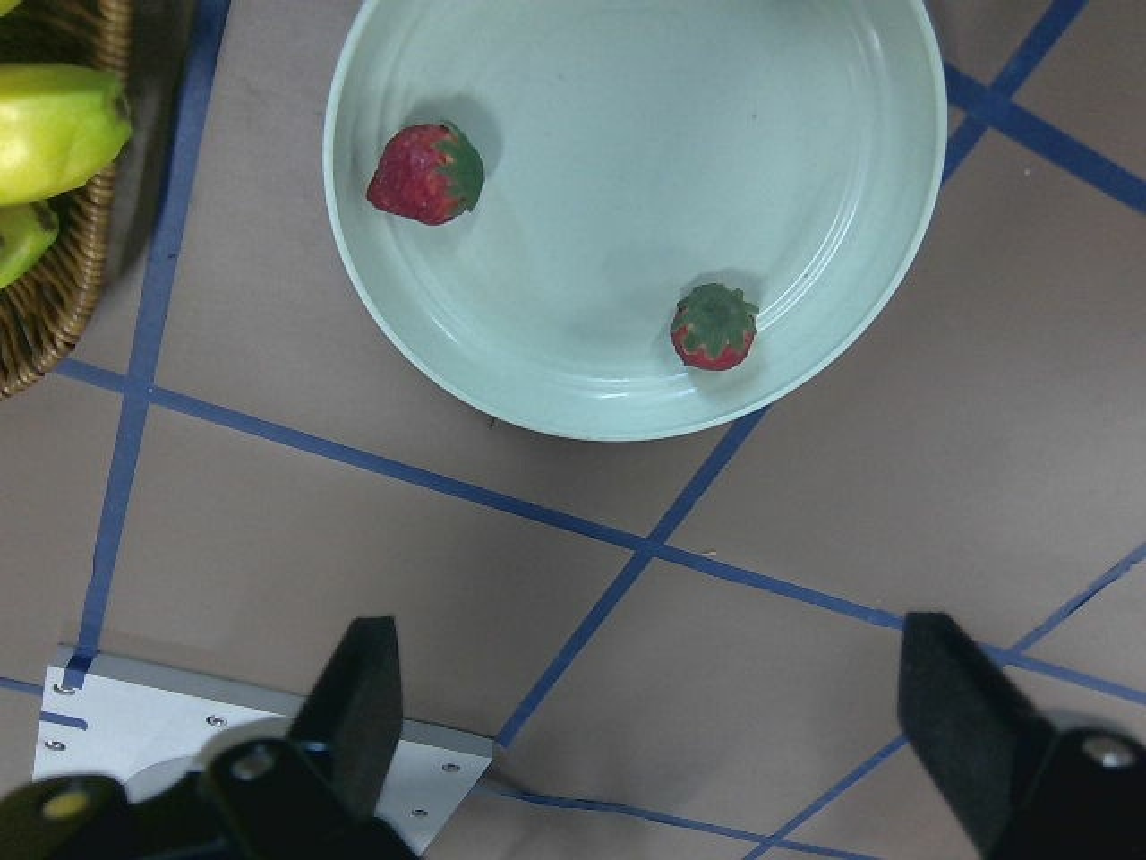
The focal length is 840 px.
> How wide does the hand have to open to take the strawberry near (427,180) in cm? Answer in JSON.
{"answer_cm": 3.1}
